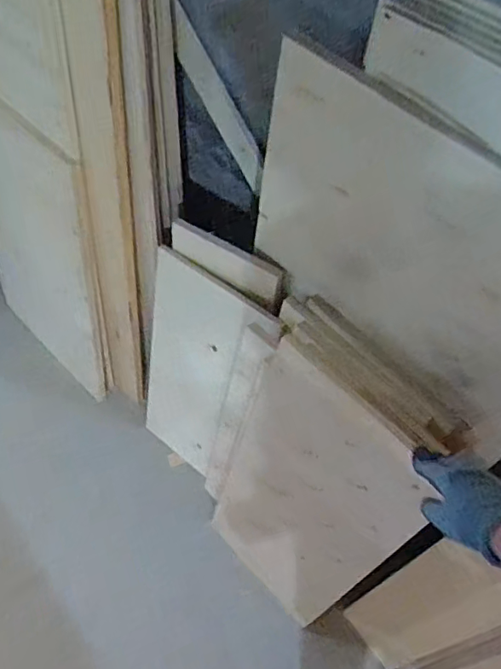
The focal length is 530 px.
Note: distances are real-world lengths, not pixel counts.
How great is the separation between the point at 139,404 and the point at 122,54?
0.847 meters

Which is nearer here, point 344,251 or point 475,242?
point 475,242

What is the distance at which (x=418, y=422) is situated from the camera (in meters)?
0.745

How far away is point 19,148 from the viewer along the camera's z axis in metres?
1.016

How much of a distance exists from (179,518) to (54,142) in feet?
2.708

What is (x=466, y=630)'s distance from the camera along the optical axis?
853mm

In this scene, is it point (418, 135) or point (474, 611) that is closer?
point (418, 135)

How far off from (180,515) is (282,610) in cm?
29.8

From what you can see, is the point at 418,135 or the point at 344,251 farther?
the point at 344,251

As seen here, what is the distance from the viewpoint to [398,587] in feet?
3.123

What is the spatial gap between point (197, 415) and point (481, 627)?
666 millimetres

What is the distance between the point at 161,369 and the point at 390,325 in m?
0.603

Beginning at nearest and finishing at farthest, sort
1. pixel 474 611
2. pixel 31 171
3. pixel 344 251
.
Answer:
pixel 344 251 < pixel 474 611 < pixel 31 171

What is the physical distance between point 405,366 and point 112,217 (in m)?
0.558

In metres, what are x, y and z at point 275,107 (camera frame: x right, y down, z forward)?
(0.034, -0.304, 0.708)

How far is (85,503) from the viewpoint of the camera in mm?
1296

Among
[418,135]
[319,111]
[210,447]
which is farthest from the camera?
[210,447]

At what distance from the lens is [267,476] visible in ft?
3.067

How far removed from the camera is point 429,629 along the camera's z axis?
918 millimetres

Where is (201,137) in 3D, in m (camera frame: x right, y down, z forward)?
(-0.107, -0.430, 1.160)

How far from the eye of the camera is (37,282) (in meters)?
1.287

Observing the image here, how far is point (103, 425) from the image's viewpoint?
1.373 meters

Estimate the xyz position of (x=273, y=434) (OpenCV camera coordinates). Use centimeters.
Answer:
(3.7, 16.3, 86.1)
